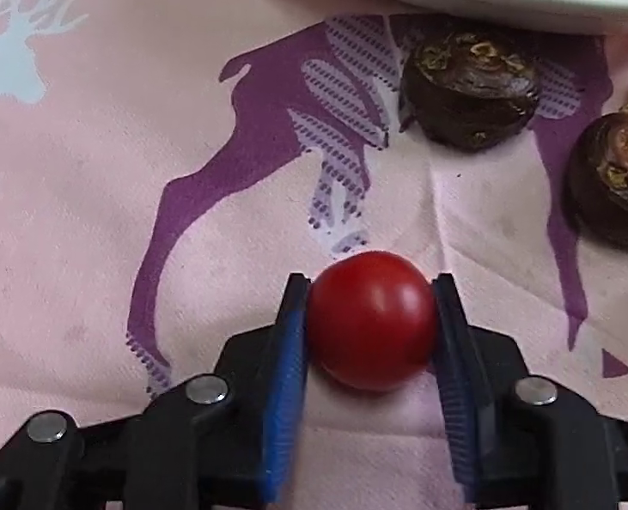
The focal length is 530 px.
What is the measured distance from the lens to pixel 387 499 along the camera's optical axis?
0.364 feet

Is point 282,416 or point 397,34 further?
point 397,34

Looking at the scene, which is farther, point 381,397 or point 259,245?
point 259,245

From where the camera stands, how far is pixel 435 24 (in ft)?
0.55

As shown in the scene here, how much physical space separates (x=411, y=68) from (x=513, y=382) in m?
0.10

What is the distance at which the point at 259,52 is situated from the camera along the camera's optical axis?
17.6 cm

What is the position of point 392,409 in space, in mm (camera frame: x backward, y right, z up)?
(-121, 18, -37)

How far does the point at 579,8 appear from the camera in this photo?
0.419ft

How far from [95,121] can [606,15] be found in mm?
170

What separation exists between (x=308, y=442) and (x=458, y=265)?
0.06 metres

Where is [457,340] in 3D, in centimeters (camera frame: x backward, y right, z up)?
(-9.7, 2.7, -1.7)

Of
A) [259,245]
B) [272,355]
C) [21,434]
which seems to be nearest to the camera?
[21,434]

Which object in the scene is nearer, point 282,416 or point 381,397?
point 282,416

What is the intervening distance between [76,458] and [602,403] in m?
0.12

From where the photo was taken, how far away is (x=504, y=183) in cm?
14.5

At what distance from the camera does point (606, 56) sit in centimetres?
16.3

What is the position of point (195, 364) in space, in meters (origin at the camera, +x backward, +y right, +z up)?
(-0.130, -0.030, -0.028)

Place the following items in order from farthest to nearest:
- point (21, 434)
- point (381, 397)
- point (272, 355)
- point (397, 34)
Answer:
1. point (397, 34)
2. point (381, 397)
3. point (272, 355)
4. point (21, 434)

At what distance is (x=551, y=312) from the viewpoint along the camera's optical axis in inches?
5.02

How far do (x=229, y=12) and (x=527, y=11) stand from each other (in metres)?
0.11

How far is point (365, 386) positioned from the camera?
11.6cm

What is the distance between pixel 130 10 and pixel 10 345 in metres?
0.14

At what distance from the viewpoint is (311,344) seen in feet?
0.39
